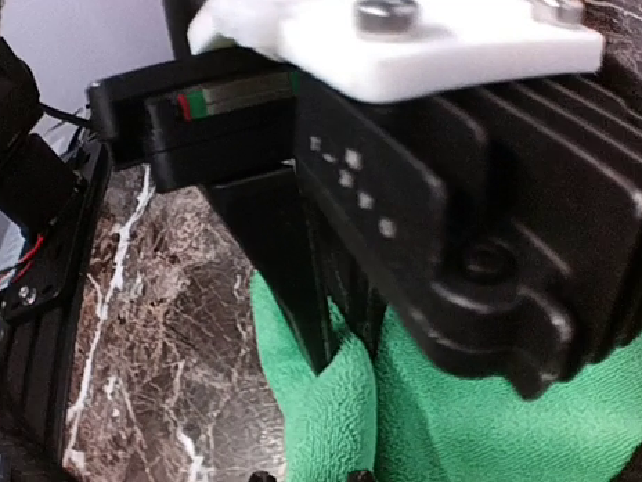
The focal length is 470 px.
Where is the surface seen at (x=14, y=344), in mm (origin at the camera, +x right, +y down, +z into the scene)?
(-209, 70, 272)

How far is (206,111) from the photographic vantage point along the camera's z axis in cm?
9.3

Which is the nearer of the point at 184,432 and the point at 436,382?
the point at 436,382

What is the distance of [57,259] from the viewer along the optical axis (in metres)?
0.29

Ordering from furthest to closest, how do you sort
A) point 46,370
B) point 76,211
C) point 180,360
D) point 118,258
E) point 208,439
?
point 76,211 → point 118,258 → point 46,370 → point 180,360 → point 208,439

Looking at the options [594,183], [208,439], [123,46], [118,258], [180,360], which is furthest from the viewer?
[123,46]

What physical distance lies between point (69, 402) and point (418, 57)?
9.95 inches

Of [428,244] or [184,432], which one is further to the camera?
[184,432]

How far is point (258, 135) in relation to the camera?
0.324 ft

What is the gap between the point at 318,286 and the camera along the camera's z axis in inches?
4.79

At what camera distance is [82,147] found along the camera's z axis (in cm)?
39.0

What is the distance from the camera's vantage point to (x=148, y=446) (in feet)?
0.61

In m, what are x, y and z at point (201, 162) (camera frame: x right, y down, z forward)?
(-0.025, -0.016, 0.097)

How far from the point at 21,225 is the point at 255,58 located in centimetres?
30.7

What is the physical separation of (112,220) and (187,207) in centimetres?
7.0

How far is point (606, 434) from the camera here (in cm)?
11.1

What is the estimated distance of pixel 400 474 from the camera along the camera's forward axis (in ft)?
0.42

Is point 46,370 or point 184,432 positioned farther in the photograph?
point 46,370

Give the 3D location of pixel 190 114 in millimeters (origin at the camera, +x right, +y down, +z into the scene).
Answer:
(-27, -26, 92)

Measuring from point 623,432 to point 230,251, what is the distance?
196mm

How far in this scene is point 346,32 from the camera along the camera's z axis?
4.5 centimetres

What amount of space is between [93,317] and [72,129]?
0.864ft

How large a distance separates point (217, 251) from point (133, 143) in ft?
0.51
